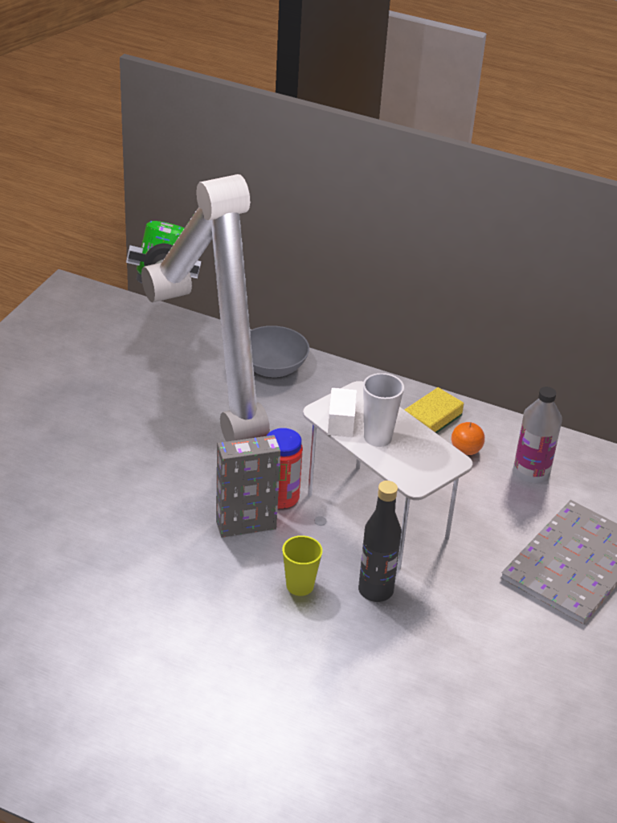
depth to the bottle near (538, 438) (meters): 2.5
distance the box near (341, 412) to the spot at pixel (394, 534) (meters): 0.2
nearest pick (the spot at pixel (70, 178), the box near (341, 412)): box near (341, 412)
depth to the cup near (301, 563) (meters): 2.3
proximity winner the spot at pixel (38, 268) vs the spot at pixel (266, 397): spot at pixel (266, 397)
